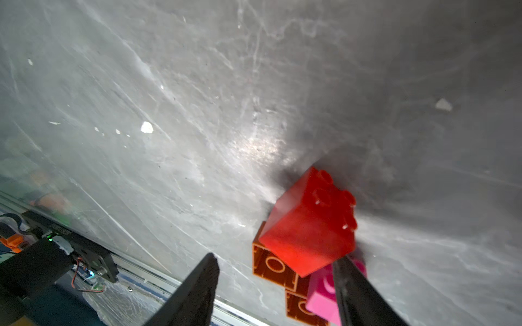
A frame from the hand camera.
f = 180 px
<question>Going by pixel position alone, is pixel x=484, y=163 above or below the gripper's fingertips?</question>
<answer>above</answer>
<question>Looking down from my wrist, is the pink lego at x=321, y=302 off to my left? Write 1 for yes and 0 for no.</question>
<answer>0</answer>
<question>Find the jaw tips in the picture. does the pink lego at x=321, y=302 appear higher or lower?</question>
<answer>lower</answer>
